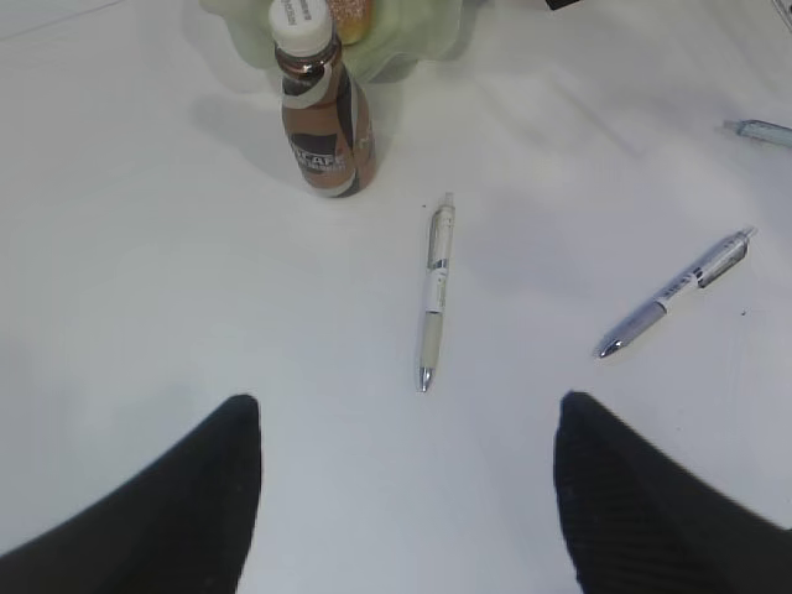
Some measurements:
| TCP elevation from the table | 288 millimetres |
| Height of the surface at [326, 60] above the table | 138 millimetres |
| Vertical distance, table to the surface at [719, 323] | 0 millimetres |
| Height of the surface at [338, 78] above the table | 120 millimetres |
